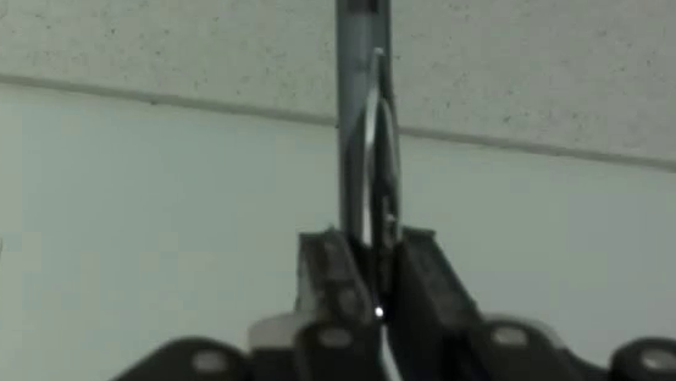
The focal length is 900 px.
Question: How far does the spot at (459, 71) lie from the point of view of this shot?
1. 47 cm 2. 92 cm
Answer: 1. 47 cm

Question: Depth-wise, the spot at (380, 235) or the spot at (527, 66): which comes first?
1. the spot at (527, 66) 2. the spot at (380, 235)
Answer: 2. the spot at (380, 235)

Question: How far from the camera would you say the slender dark ballpoint pen at (361, 12) is?
1. 17 cm 2. 11 cm 3. 26 cm
Answer: 1. 17 cm

Question: Tell me the distance between the camera and the spot at (572, 62).
1. 49 cm 2. 95 cm 3. 356 cm 4. 184 cm
Answer: 1. 49 cm

Question: Guess how far the spot at (443, 7) is from the lens.
1. 32 cm 2. 48 cm 3. 72 cm
Answer: 2. 48 cm

Question: how far away is the spot at (519, 261) from the camera in this shot
1. 290 cm 2. 156 cm 3. 45 cm 4. 84 cm
Answer: 3. 45 cm

Question: What is the direct line distance between the spot at (380, 235) and the slender dark ballpoint pen at (361, 12)?
1. 9 cm 2. 4 cm
Answer: 2. 4 cm

